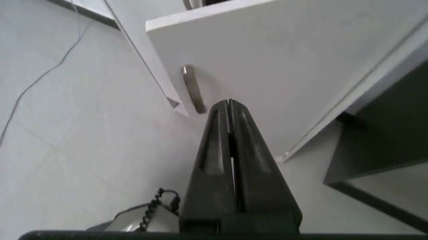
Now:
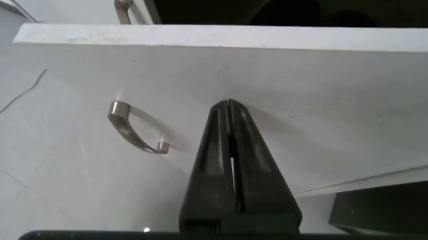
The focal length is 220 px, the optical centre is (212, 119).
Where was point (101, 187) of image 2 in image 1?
[122, 150]
